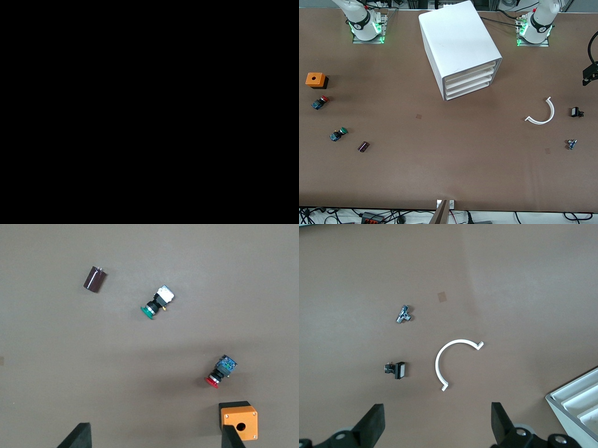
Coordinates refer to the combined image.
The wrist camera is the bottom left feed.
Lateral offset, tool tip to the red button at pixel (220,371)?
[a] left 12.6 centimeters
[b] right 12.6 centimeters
b
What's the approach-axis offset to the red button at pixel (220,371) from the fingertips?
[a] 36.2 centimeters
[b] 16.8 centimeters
a
